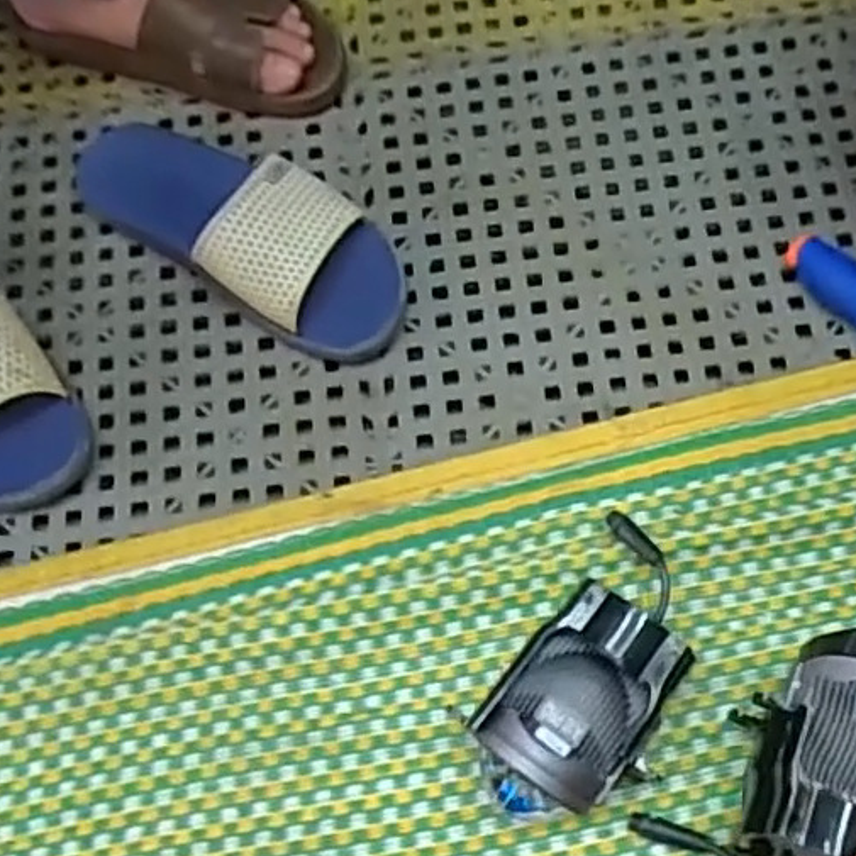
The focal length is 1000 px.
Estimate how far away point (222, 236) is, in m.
0.659
